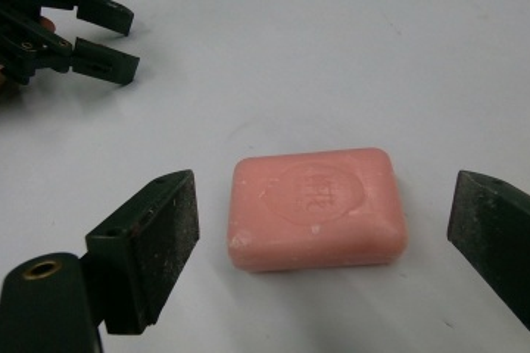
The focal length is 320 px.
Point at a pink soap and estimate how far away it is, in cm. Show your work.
Position in the image: (317, 214)
Edge pixels: (230, 215), (400, 204)
Size in pixels = sqrt((400 - 230)**2 + (215 - 204)**2) = 170 px
Physical size ~ 7.5 cm
Depth = focal length * physical size / size in pixels = 320 * 7.5 / 170 = 14.1 cm
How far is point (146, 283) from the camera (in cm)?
6.8
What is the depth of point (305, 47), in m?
0.25
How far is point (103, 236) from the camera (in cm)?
6.3
